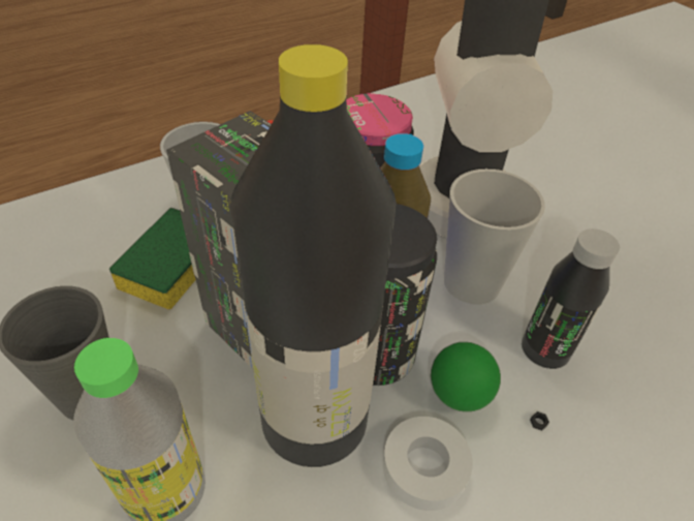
### Straight-line distance, the bottle at (136, 433) to the surface at (511, 266)? Tell me briefly.
Estimated: 35.2 cm.

### I need the depth offset of the surface at (472, 205) relative to the surface at (372, 481), please. Tell me briefly.
Just about 11.4 cm.

### Report the depth value at the ball at (465, 376). Answer in a sentence.
I'd estimate 44.3 cm.

### Compute the depth of the bottle at (136, 433) in camera coordinates. Answer in a sentence.
It's 31.9 cm away.

### Checking: how far is the surface at (511, 266) from my camera right now? Tell me briefly.
52.5 cm from the camera.

